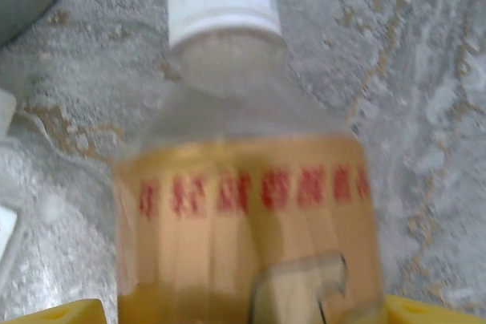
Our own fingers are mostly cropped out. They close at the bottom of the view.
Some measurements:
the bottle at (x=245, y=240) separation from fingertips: 4.5 centimetres
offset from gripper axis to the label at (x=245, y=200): Right by 0.2 centimetres, up by 4.6 centimetres
